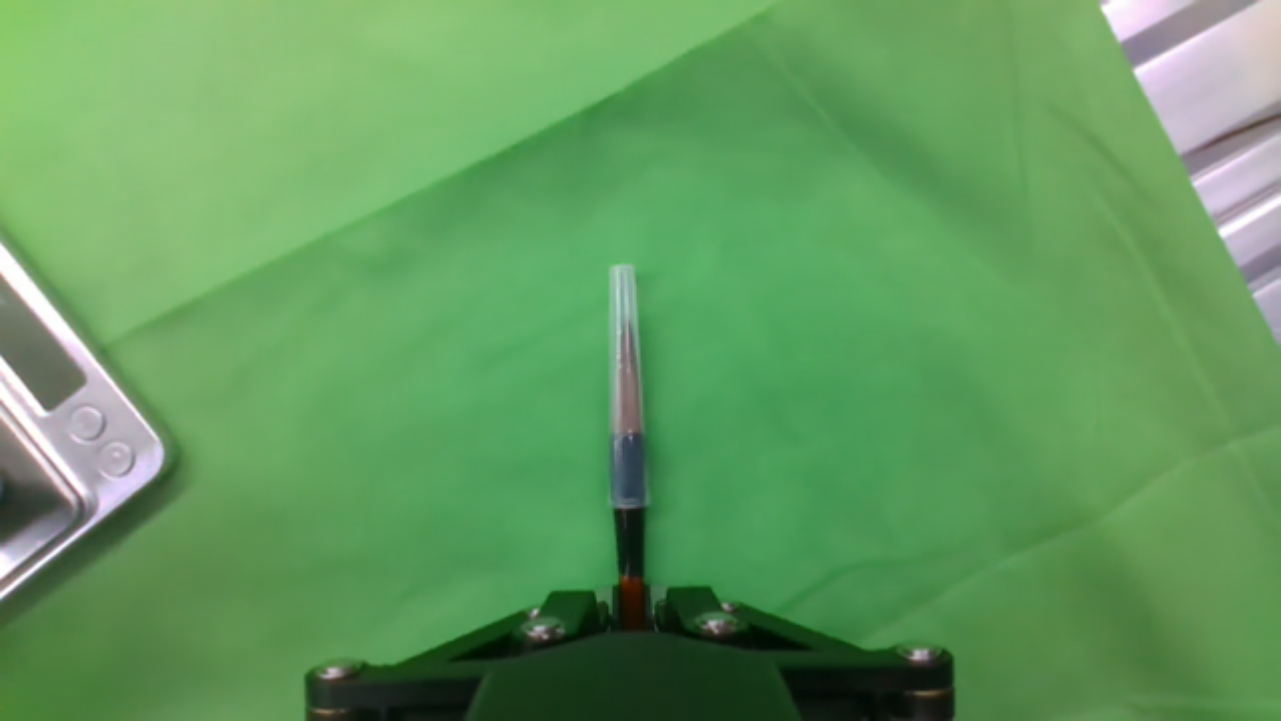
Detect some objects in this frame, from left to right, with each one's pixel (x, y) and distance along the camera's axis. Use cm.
1. silver digital scale: [75, 447], 24.6 cm
2. green cloth: [945, 337], 27.3 cm
3. corrugated metal sheet: [1209, 69], 28.3 cm

